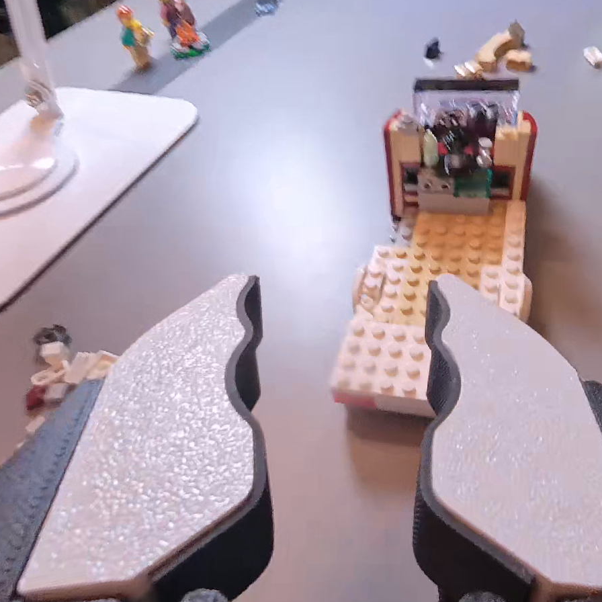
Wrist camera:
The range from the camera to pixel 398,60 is 0.409 m.
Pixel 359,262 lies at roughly 0.270 m from the camera.
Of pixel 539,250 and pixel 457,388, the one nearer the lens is pixel 457,388.
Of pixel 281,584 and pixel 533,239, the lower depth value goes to pixel 281,584.
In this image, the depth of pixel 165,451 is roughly 0.080 m.
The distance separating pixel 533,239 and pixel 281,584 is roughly 0.190 m.
